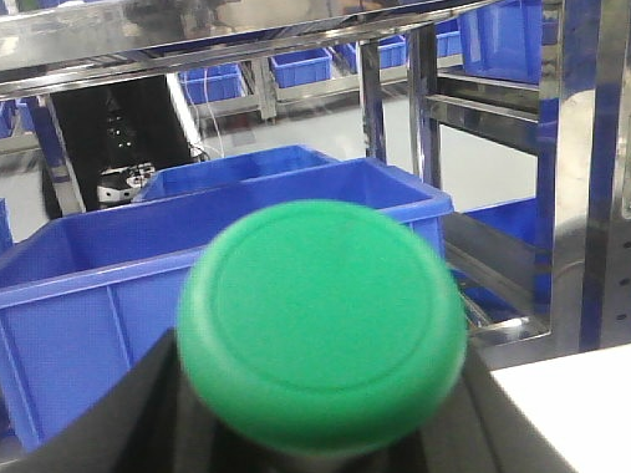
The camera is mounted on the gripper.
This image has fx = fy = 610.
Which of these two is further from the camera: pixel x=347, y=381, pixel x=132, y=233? Pixel x=132, y=233
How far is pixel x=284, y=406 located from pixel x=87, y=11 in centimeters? 45.2 cm
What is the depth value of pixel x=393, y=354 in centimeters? 7.9 cm
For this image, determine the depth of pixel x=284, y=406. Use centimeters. 7.6 cm
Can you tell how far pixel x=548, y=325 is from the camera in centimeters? 68.5 cm
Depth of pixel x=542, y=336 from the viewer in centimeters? 68.1 cm
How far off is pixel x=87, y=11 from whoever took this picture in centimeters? 45.3 cm
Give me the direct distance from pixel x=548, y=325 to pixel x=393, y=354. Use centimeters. 65.9 cm
